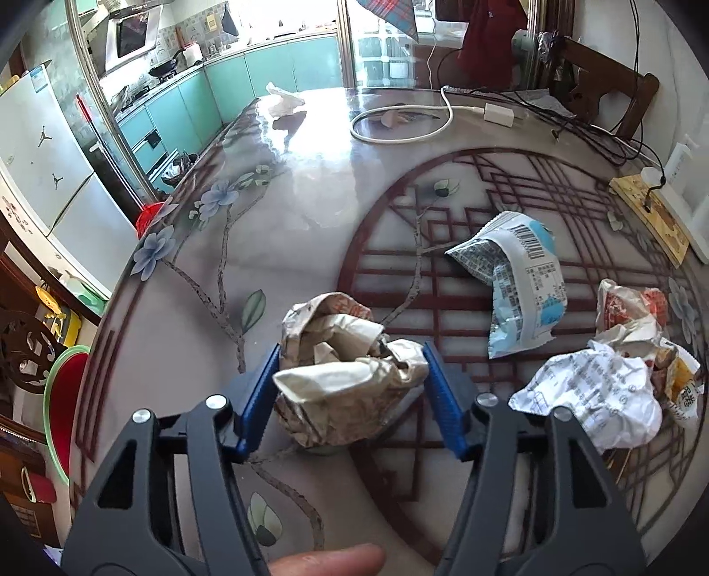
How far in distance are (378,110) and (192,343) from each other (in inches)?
14.07

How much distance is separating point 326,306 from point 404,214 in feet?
0.407

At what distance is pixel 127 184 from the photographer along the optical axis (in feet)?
3.439

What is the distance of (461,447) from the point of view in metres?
0.063

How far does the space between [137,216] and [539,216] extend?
1.892 m

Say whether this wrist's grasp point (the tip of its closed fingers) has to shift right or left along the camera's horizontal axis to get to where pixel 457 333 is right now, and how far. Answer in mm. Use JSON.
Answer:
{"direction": "right", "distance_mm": 61}

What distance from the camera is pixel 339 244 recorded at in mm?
196

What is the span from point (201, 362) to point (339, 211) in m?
0.154

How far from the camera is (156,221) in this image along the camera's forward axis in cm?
24.5

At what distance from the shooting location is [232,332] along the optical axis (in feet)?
0.538

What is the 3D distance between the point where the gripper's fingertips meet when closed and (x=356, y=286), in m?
0.053

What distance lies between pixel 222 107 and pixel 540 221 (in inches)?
111.24

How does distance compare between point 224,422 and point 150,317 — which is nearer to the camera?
point 224,422

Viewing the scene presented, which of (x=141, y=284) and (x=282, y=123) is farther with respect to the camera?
(x=282, y=123)

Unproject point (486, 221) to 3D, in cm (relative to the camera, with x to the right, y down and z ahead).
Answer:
(10.7, -4.6, 19.8)

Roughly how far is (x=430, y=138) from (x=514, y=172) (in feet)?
0.343

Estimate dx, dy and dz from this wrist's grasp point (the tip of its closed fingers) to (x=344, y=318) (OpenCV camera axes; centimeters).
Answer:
(-0.3, -1.8, -2.1)

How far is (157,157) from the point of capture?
56.56 inches

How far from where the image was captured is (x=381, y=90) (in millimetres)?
386

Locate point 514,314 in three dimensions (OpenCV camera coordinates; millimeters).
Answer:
(91, 21, 134)

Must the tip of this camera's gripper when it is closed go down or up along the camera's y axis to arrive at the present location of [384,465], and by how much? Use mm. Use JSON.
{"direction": "down", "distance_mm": 60}

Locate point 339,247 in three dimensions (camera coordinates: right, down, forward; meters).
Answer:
(-0.010, -0.022, 0.195)

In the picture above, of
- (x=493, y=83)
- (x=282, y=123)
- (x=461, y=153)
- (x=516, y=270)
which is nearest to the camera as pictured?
(x=516, y=270)

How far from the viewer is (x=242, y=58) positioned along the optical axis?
1638 millimetres

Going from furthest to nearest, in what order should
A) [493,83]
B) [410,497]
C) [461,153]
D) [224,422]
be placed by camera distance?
[493,83] > [461,153] > [410,497] > [224,422]

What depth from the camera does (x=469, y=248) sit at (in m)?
0.163

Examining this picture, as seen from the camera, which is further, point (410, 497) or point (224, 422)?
point (410, 497)
